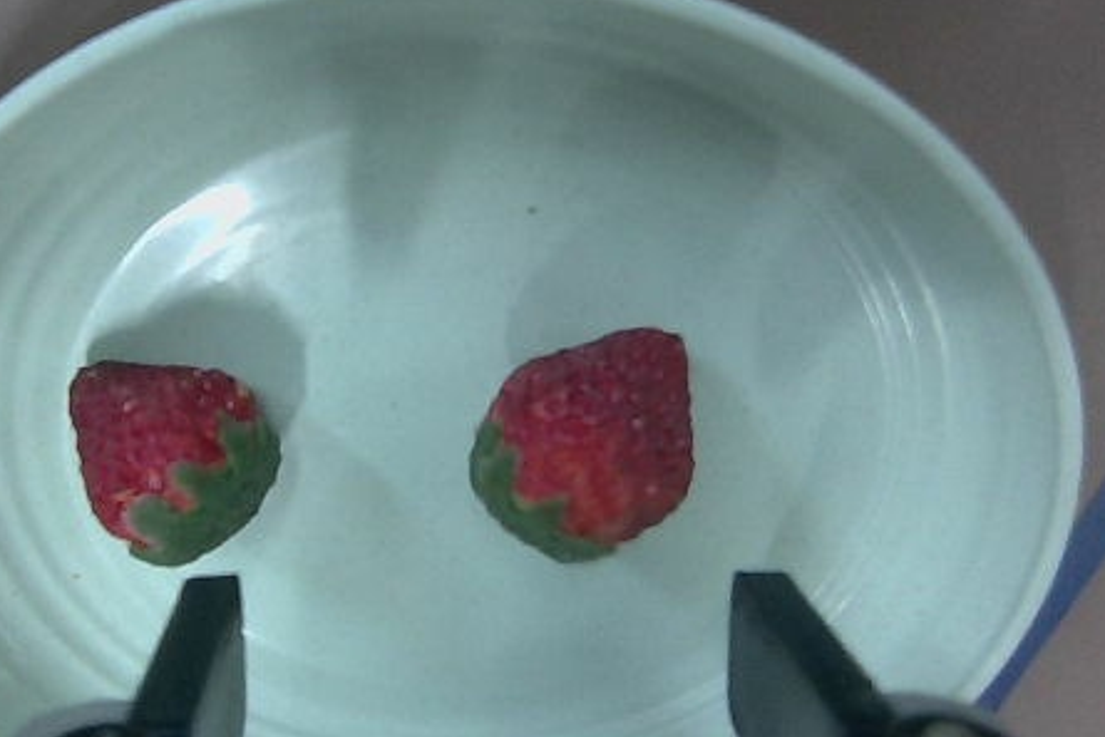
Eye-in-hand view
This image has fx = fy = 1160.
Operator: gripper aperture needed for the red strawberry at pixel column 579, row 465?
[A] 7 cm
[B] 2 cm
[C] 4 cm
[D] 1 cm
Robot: C
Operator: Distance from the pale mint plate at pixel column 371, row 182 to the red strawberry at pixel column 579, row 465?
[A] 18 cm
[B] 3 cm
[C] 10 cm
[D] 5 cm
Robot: D
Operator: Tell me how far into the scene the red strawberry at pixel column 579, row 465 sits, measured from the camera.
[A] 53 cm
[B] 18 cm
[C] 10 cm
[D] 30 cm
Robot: B
